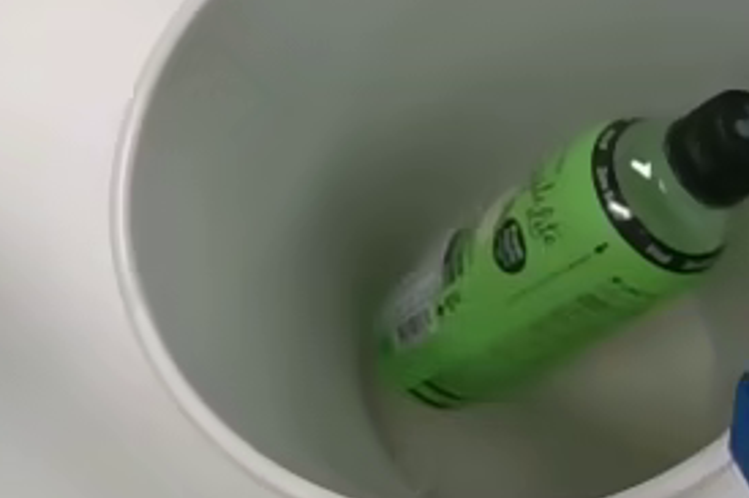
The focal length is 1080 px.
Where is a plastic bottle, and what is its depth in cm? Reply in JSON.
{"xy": [573, 257], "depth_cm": 34.3}
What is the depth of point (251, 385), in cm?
33.7
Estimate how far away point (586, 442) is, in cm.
45.6
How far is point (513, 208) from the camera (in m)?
0.371
